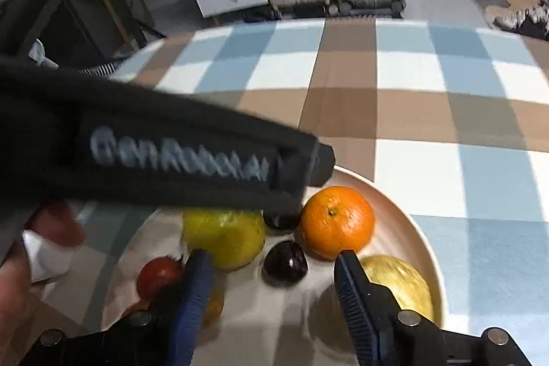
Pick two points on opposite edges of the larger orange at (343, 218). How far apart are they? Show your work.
Real size ≈ 4.0 cm
Edges: (301, 232), (372, 210)
Size in the image = √((372 − 301)² + (232 − 210)²) = 74 px
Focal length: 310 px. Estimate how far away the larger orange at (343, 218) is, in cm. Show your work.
Distance = focal length × real size ÷ size in the image = 310 × 4.0 ÷ 74 = 16.8 cm
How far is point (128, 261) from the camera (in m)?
0.191
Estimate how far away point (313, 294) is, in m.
0.171
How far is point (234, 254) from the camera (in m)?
0.169
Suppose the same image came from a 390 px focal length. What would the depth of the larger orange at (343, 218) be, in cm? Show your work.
Distance = focal length × real size ÷ size in the image = 390 × 4.0 ÷ 74 = 21.1 cm
